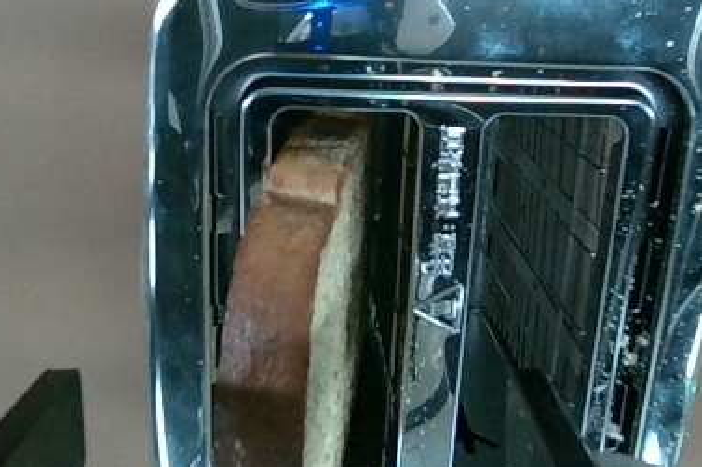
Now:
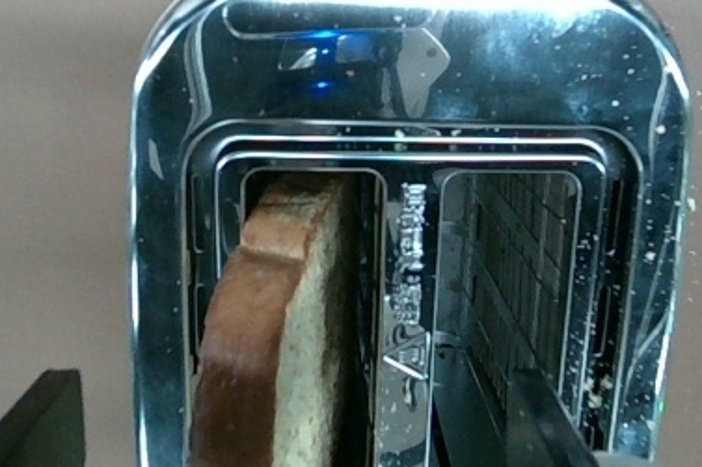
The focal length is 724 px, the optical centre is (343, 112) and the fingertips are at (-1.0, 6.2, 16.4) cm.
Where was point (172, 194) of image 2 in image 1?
[194, 133]
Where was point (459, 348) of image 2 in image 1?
[472, 307]
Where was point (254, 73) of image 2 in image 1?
[284, 3]
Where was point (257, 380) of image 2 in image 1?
[291, 328]
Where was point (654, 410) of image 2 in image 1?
[692, 368]
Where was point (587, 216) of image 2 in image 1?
[633, 164]
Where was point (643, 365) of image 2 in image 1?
[684, 321]
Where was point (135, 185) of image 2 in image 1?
[152, 125]
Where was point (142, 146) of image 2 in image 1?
[162, 81]
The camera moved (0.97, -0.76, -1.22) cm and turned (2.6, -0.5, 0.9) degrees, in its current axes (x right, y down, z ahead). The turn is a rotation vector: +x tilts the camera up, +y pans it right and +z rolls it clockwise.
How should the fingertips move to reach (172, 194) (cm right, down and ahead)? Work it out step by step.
Same point in image 1: (194, 133)
Lens distortion: small
With the camera's turn undone = (194, 133) rotated by (-2.6, 0.5, -0.9) degrees = (201, 168)
Disparity in x = 201 - 172 = 29 px
Pixels from centre = 201 - 343 = -142 px
Depth = (focal length * move right - pixels from centre * move ahead) / disparity = (724 * 0.97 - (-142) * (-1.22)) / 29 = (702.28 - 173.24) / 29 = 529.04 / 29 = 18.2 cm
Right of the camera = (x - centre x) * depth / focal length = (172 - 343) * 18.2 / 724 = -4.3 cm
Down from the camera = (y - centre y) * depth / focal length = (194 - 112) * 18.2 / 724 = 2.1 cm
From the fingertips = (right, down, depth) - fingertips = (-4.3, 2.1, 18.2) - (-1.0, 6.2, 16.4) = (-3.3, -4.1, 1.8) cm
Would the fingertips close on that exact spot? no
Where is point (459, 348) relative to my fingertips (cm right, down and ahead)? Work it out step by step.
Same point in image 1: (472, 307)
Lens distortion: small
With the camera's turn undone = (472, 307) rotated by (-2.6, 0.5, -0.9) degrees = (484, 341)
Disparity in x = 484 - 459 = 25 px
Pixels from centre = 484 - 343 = 141 px
Depth = (focal length * move right - pixels from centre * move ahead) / disparity = (724 * 0.97 - 141 * (-1.22)) / 25 = (702.28 - (-172.02)) / 25 = 874.3 / 25 = 35.0 cm
Right of the camera = (x - centre x) * depth / focal length = (459 - 343) * 35.0 / 724 = 5.6 cm
Down from the camera = (y - centre y) * depth / focal length = (348 - 112) * 35.0 / 724 = 11.4 cm
From the fingertips = (right, down, depth) - fingertips = (5.6, 11.4, 35.0) - (-1.0, 6.2, 16.4) = (6.6, 5.2, 18.6) cm
Would the fingertips close on that exact spot? no
